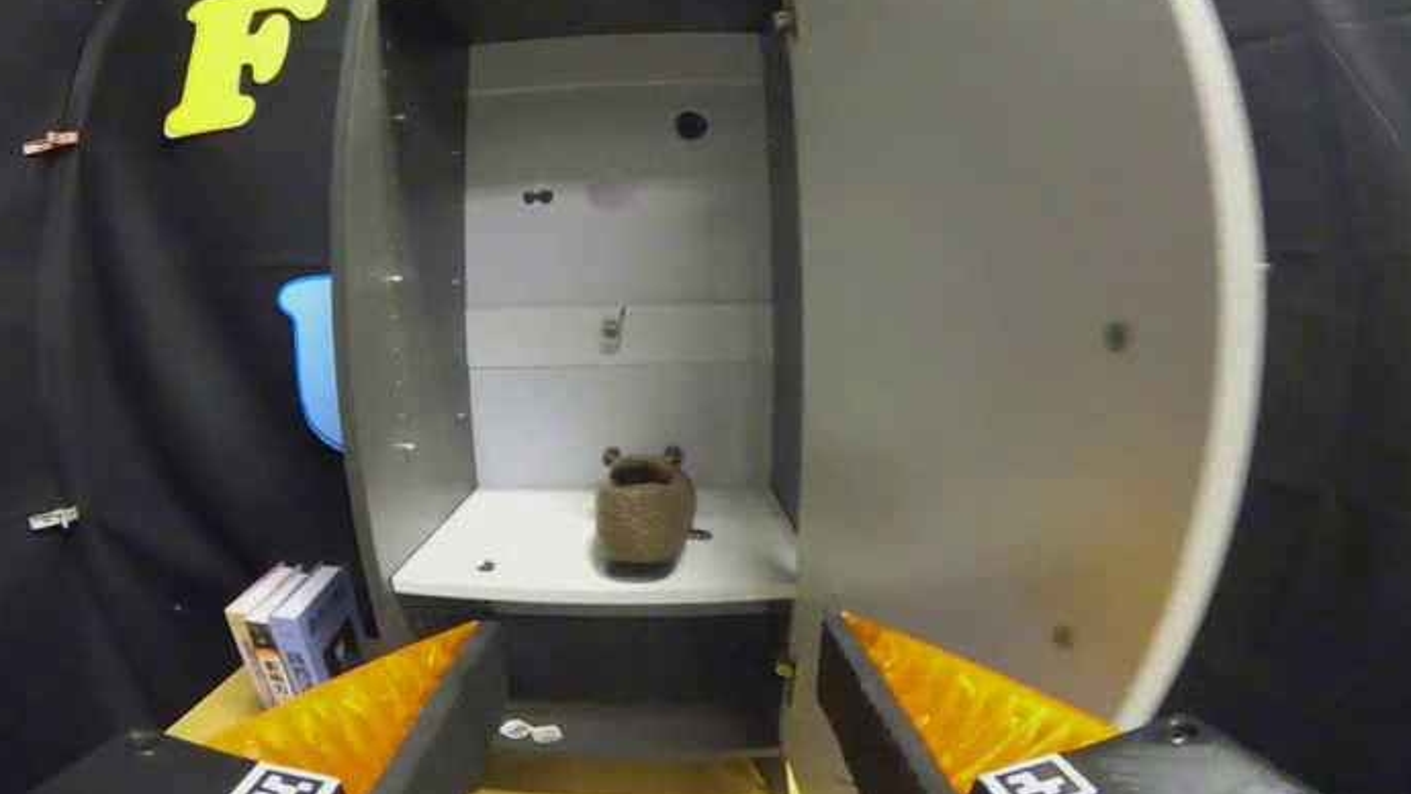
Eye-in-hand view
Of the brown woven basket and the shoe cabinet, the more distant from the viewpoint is the shoe cabinet.
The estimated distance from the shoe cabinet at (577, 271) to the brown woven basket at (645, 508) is 34.1 centimetres.
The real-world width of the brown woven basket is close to 8.2 centimetres.
